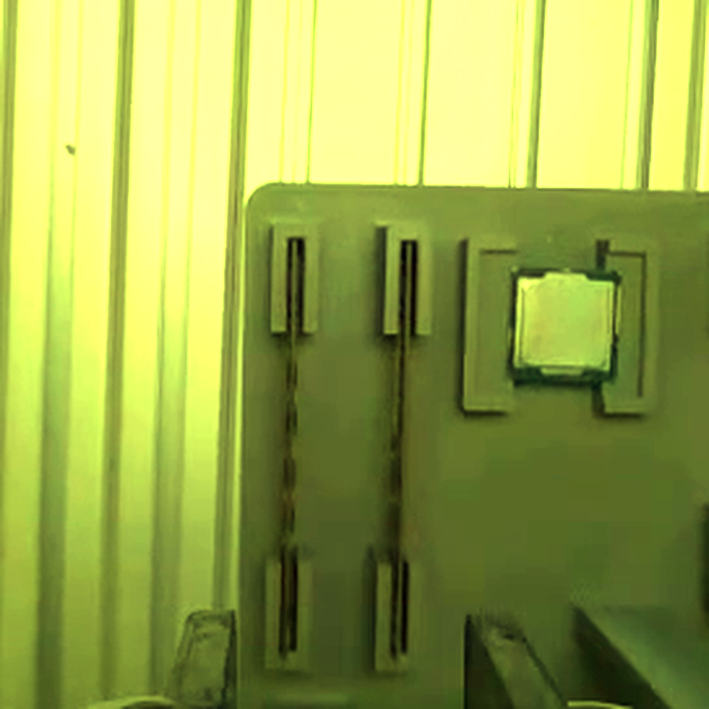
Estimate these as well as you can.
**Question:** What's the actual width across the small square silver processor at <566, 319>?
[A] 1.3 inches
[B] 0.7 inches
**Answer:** A

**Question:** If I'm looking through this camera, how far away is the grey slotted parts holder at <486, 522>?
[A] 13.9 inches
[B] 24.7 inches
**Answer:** A

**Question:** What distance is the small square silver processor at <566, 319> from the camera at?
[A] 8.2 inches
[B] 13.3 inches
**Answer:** B

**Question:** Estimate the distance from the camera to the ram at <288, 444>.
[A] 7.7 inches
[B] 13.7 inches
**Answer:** B

